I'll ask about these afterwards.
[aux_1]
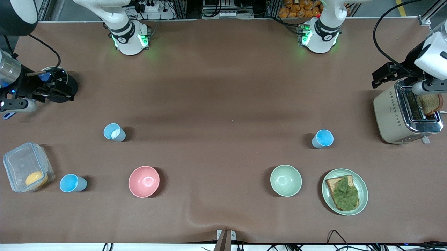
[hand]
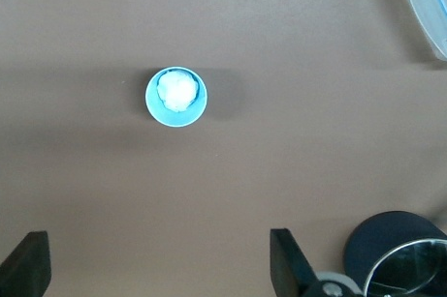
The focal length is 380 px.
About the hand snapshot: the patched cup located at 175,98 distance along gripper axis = 36.9 cm
